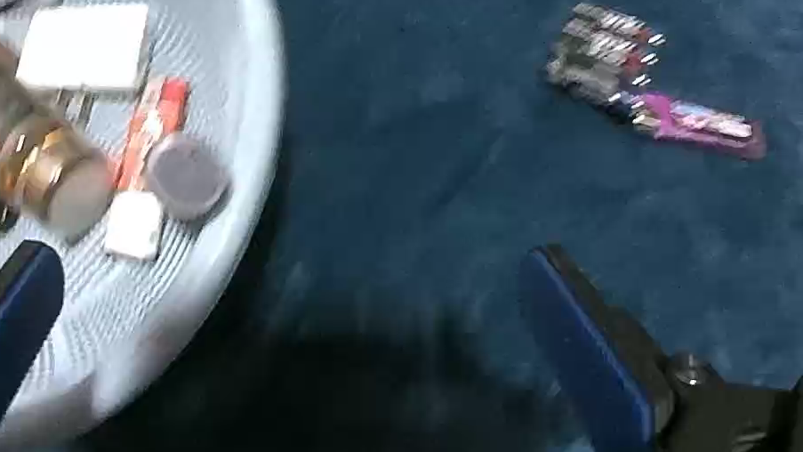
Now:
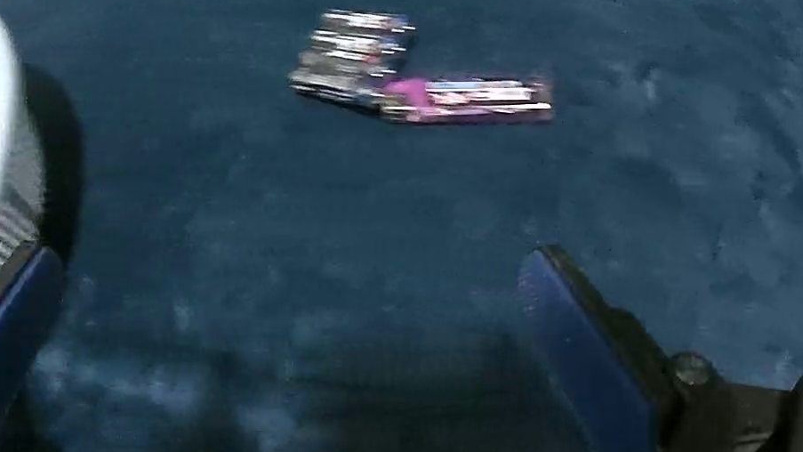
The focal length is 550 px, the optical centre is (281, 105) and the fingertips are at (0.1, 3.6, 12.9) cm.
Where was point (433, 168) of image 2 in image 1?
[673, 187]
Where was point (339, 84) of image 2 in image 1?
[598, 84]
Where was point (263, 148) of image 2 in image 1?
[513, 136]
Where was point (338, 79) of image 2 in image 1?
[597, 79]
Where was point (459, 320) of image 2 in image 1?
[699, 338]
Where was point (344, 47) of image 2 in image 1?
[597, 45]
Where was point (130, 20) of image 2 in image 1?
out of view
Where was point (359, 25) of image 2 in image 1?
[612, 26]
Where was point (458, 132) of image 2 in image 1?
[689, 155]
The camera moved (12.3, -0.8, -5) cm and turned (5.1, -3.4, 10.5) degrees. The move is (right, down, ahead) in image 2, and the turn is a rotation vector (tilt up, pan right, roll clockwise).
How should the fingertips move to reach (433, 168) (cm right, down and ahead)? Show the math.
Match in image 1: (673, 187)
Lens distortion: too large to triangulate
Estimated depth ~ 23.1 cm
Right of the camera ~ 6.6 cm
Down from the camera ~ 2.7 cm
From the fingertips = (right, down, depth) - fingertips = (6.6, 2.7, 23.1) - (0.1, 3.6, 12.9) = (6.5, -0.9, 10.2) cm
Would the fingertips close on that exact spot? no
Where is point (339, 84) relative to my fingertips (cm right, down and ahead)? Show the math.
Match in image 1: (598, 84)
Lens distortion: too large to triangulate
Estimated depth ~ 25.6 cm
Right of the camera = (x - centre x) * depth / focal length = (339 - 281) * 25.6 / 550 = 2.7 cm
Down from the camera = (y - centre y) * depth / focal length = (84 - 105) * 25.6 / 550 = -1.0 cm
From the fingertips = (right, down, depth) - fingertips = (2.7, -1.0, 25.6) - (0.1, 3.6, 12.9) = (2.6, -4.6, 12.7) cm
Would the fingertips close on that exact spot? no
